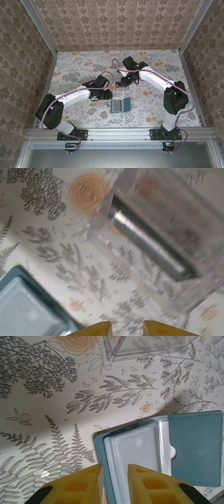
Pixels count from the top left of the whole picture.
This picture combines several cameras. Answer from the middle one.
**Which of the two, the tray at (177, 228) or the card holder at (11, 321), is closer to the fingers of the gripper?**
the tray

